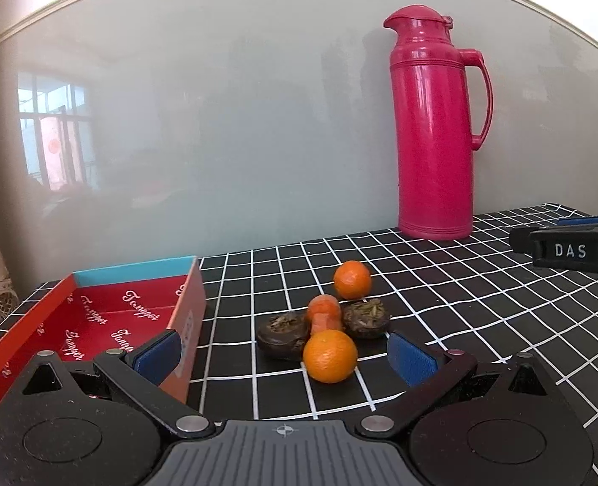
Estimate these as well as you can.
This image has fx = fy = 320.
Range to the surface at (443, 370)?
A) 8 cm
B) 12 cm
A)
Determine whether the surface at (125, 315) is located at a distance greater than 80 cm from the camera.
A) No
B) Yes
A)
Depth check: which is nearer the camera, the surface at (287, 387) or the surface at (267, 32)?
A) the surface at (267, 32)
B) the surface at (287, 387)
B)
